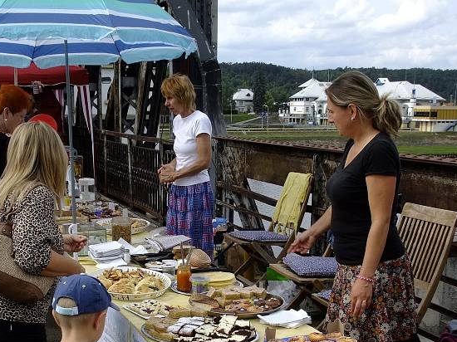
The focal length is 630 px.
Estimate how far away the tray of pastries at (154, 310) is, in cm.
328.1
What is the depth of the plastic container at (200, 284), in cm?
372.7
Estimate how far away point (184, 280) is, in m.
3.693
